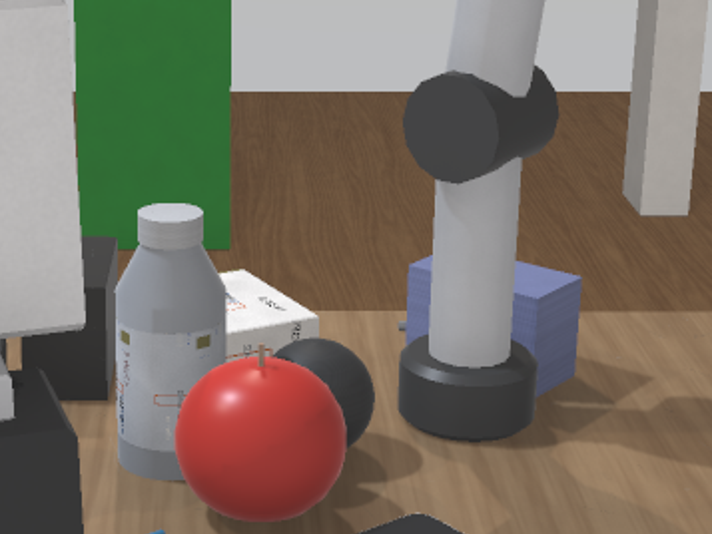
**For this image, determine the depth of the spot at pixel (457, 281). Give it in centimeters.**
81.1 centimeters

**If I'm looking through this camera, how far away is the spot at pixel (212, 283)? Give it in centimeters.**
75.7 centimeters

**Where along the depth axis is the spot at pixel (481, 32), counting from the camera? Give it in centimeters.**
76.8 centimeters

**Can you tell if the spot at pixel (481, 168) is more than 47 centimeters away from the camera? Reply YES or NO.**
YES

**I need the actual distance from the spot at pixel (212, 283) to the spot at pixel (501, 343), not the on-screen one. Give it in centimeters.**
15.5 centimeters

